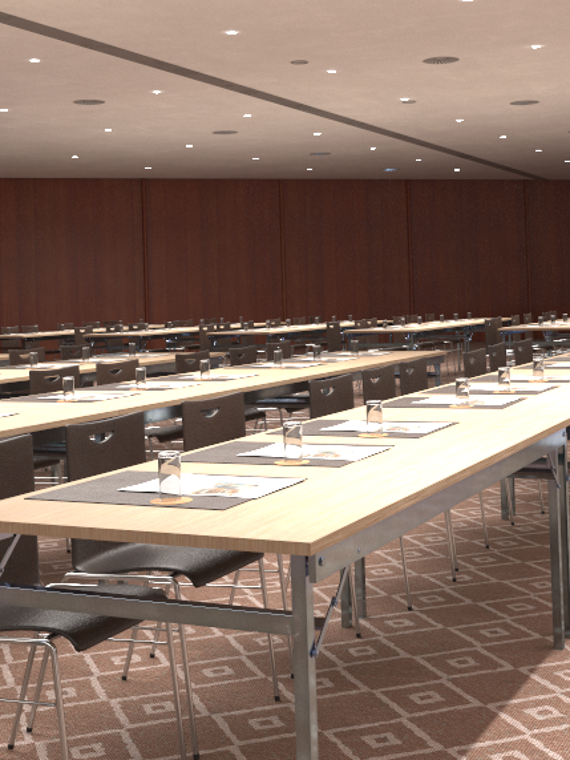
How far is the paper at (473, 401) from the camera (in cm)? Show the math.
Edge pixels: (409, 399), (518, 401)
Real span ≈ 47.0 cm
Span in pixels = √((518 - 409)² + (401 - 399)²) = 109 px
Focal length ≈ 1180 px
Depth = focal length × real span / span in pixels = 1180 × 47.0 / 109 = 508.8 cm
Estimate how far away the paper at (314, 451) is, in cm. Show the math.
Edge pixels: (237, 455), (391, 446)
Real span ≈ 47.3 cm
Span in pixels = √((391 - 237)² + (455 - 446)²) = 154 px
Depth = focal length × real span / span in pixels = 1180 × 47.3 / 154 = 362.4 cm
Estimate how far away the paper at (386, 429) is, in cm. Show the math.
Edge pixels: (320, 426), (446, 427)
Real span ≈ 45.0 cm
Span in pixels = √((446 - 320)² + (427 - 426)²) = 126 px
Depth = focal length × real span / span in pixels = 1180 × 45.0 / 126 = 421.4 cm
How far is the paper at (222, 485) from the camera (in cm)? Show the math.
Edge pixels: (119, 490), (303, 479)
Real span ≈ 47.4 cm
Span in pixels = √((303 - 119)² + (490 - 479)²) = 184 px
Depth = focal length × real span / span in pixels = 1180 × 47.4 / 184 = 304.0 cm
